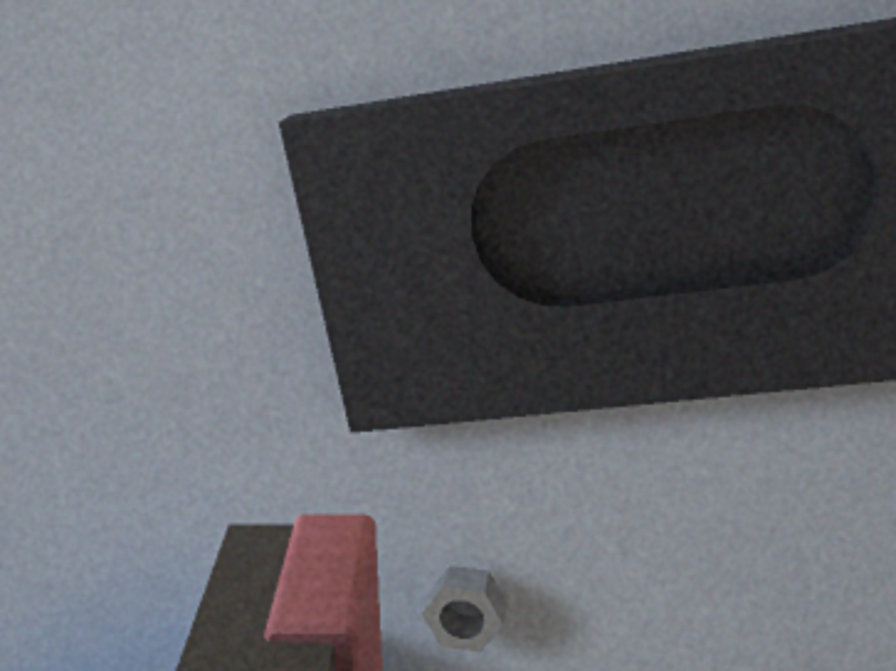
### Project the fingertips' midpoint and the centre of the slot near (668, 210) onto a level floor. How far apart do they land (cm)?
2.0

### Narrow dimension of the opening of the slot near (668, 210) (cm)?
3.4

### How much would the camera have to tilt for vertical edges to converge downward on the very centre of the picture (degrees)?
24

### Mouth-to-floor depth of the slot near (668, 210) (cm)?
0.6

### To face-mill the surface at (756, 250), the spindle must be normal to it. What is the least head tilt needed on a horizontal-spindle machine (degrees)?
90

